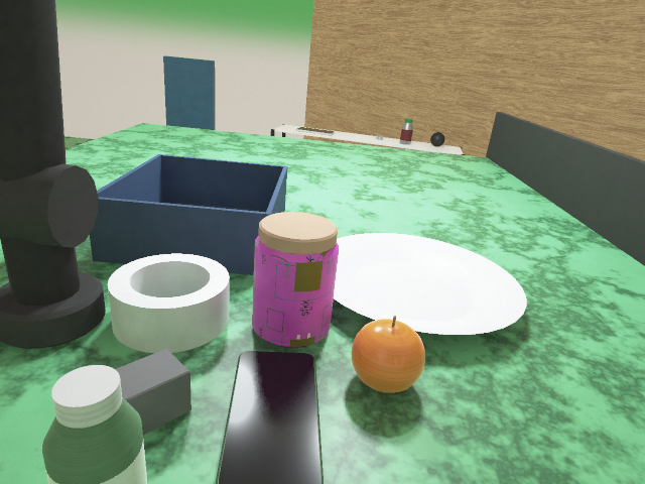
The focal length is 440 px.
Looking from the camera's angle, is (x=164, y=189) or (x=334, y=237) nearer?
(x=334, y=237)

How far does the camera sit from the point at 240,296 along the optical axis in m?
0.509

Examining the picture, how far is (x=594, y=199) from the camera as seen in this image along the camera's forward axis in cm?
86.4

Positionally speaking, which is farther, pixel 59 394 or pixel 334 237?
pixel 334 237

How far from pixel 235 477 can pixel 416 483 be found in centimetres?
12.4

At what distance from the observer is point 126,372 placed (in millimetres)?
322

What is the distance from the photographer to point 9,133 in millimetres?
343

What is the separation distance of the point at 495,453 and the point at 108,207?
1.566ft

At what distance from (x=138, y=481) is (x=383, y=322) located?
218 mm

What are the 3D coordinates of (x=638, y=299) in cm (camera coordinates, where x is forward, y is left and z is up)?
(59.8, -42.9, -7.9)

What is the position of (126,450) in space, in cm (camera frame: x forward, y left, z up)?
(22.2, 9.9, -10.5)

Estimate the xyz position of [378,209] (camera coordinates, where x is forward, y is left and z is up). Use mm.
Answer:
(856, -109, 64)

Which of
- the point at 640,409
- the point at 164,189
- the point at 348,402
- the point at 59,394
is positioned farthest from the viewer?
the point at 164,189

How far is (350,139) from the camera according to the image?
1.748m

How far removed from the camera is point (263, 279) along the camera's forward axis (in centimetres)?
40.7

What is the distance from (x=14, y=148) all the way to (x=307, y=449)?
12.67 inches

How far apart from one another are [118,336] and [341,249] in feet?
1.008

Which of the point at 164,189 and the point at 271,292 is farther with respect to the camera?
the point at 164,189

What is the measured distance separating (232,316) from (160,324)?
0.092 meters

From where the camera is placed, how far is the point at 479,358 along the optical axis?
443 millimetres

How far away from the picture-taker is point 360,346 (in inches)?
14.60

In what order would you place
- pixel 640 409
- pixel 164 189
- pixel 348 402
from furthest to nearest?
1. pixel 164 189
2. pixel 640 409
3. pixel 348 402

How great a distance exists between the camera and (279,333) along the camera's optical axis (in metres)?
0.418
